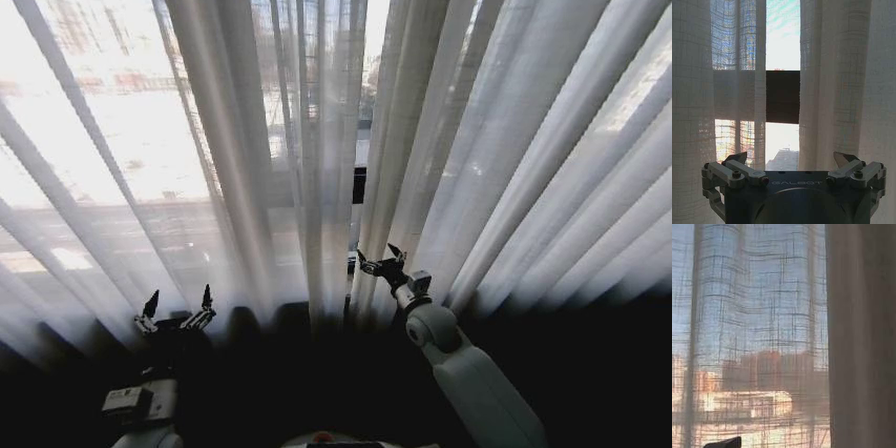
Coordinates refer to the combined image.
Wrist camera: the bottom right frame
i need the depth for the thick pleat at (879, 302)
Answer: From where the picture was taken, the thick pleat at (879, 302) is about 62.7 cm away.
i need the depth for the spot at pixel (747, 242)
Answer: From where the picture was taken, the spot at pixel (747, 242) is about 67.8 cm away.
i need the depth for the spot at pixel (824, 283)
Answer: From where the picture was taken, the spot at pixel (824, 283) is about 65.2 cm away.
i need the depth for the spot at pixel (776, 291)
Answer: From where the picture was taken, the spot at pixel (776, 291) is about 65.5 cm away.
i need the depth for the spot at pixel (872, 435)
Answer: From where the picture was taken, the spot at pixel (872, 435) is about 58.1 cm away.
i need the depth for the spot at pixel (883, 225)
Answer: From where the picture was taken, the spot at pixel (883, 225) is about 65.7 cm away.
